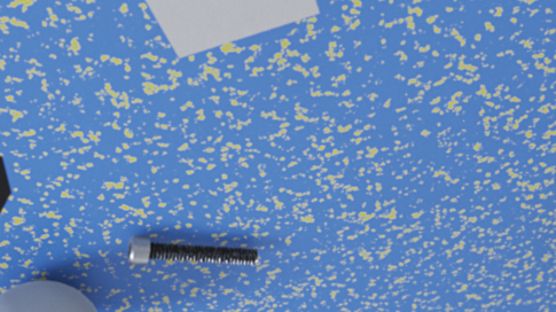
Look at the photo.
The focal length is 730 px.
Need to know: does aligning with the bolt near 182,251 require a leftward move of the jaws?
Yes.
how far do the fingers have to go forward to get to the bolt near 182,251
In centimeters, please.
10.2 cm.
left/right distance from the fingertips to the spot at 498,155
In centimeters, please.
Right 6.6 cm.
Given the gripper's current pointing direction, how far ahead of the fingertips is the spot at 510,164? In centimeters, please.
11.7 cm.
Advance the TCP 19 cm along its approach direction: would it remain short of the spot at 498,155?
No.
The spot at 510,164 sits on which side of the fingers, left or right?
Right.
